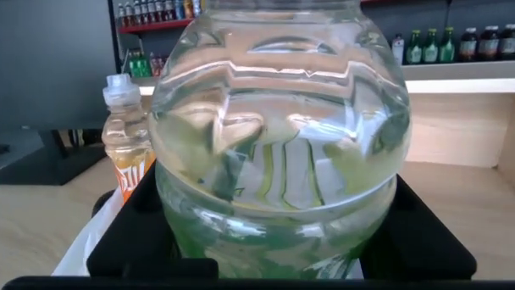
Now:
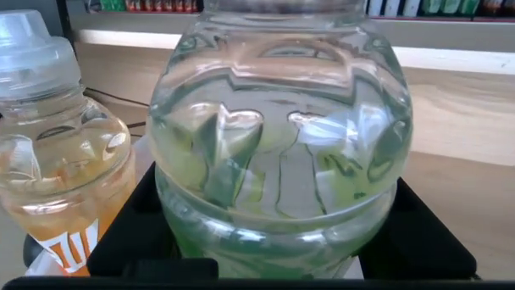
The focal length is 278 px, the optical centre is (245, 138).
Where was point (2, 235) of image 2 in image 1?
[80, 205]
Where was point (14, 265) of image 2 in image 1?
[89, 218]
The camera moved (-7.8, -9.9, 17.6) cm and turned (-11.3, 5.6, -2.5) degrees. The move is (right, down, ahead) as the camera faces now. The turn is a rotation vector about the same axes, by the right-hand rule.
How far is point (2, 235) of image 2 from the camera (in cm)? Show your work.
Same point in image 1: (80, 205)
Lens distortion: small
Without the rotation = (80, 205) rotated by (11.3, -5.6, 2.5) degrees = (44, 143)
Parallax in y = 143 - 235 = -92 px
Pixels from centre = 143 - 138 = 5 px
Depth = (focal length * move down - pixels from centre * move ahead) / parallax = (278 * (-9.9) - 5 * 17.6) / (-92) = (-2752.2 - 88) / (-92) = -2840.2 / (-92) = 30.9 cm
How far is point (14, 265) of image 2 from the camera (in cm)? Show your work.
Same point in image 1: (89, 218)
Lens distortion: small
Without the rotation = (89, 218) rotated by (11.3, -5.6, 2.5) degrees = (55, 157)
Parallax in y = 157 - 265 = -108 px
Pixels from centre = 157 - 138 = 19 px
Depth = (focal length * move down - pixels from centre * move ahead) / parallax = (278 * (-9.9) - 19 * 17.6) / (-108) = (-2752.2 - 334.4) / (-108) = -3086.6 / (-108) = 28.6 cm
